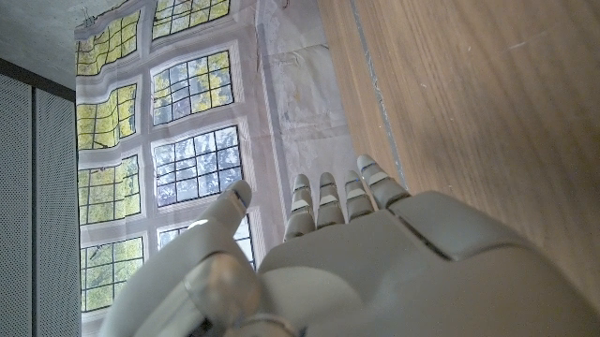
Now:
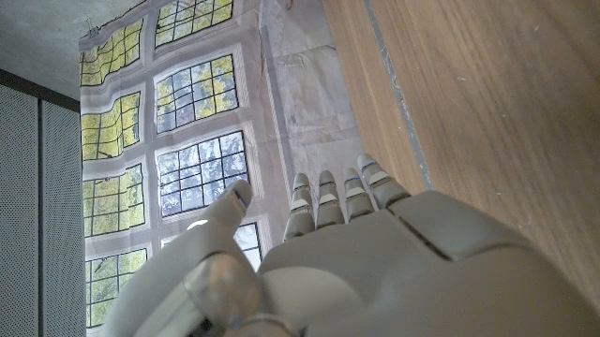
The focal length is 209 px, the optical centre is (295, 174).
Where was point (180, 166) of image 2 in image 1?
[176, 158]
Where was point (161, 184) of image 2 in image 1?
[157, 175]
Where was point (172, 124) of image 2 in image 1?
[169, 117]
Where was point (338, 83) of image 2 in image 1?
[331, 82]
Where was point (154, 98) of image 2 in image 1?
[150, 91]
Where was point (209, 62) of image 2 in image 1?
[206, 57]
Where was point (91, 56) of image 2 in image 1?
[87, 46]
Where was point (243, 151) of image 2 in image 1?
[237, 145]
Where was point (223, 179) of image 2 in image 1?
[217, 171]
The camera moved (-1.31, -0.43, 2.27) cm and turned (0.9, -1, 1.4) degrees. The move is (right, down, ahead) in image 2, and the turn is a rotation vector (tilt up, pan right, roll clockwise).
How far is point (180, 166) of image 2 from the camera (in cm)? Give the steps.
Match in image 1: (176, 158)
Lens distortion: small
Without the rotation = (176, 158) rotated by (-0.9, 1, -1.4) degrees = (181, 164)
Shift in y = 164 - 166 = -2 px, too small to triangulate
Depth ~ 58.2 cm
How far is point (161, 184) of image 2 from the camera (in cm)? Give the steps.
Match in image 1: (157, 175)
Lens distortion: small
Without the rotation = (157, 175) rotated by (-0.9, 1, -1.4) degrees = (162, 182)
Shift in y = 182 - 184 = -2 px, too small to triangulate
Depth ~ 58.8 cm
